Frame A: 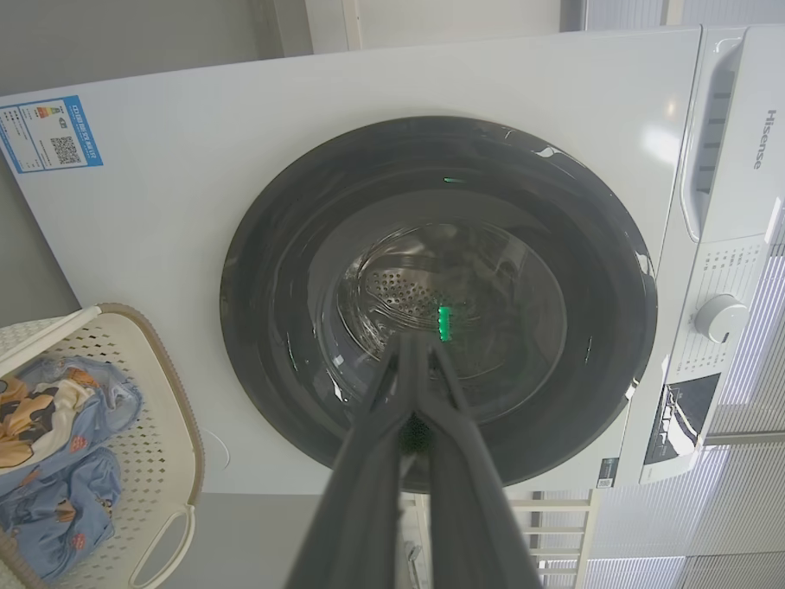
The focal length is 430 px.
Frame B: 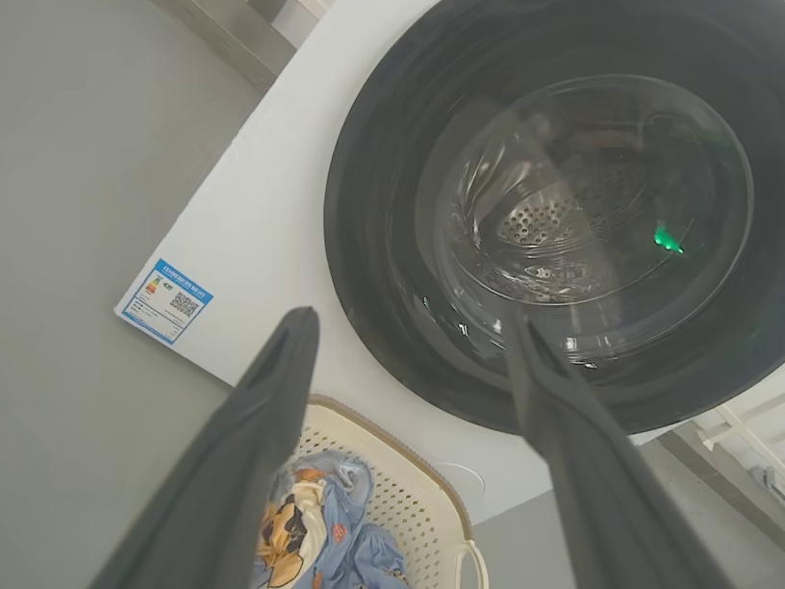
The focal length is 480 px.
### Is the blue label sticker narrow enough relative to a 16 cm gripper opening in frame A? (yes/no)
yes

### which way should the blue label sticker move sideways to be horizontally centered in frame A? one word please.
right

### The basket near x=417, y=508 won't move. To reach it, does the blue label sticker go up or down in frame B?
down

